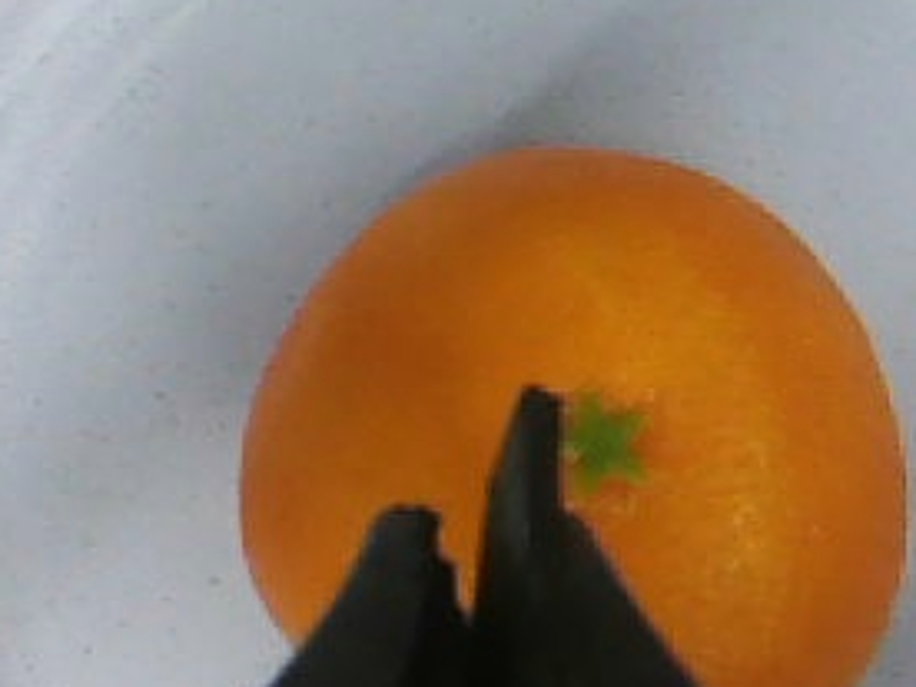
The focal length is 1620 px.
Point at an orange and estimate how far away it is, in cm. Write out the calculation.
Position in the image: (622, 283)
Edge pixels: (277, 350), (904, 498)
Size in pixels = sqrt((904 - 277)^2 + (498 - 350)^2) = 644 px
True size: about 7.1 cm
Depth = focal length * true size / size in pixels = 1620 * 7.1 / 644 = 17.9 cm
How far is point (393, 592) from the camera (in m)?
0.107
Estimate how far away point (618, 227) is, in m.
0.173
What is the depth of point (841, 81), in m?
0.229
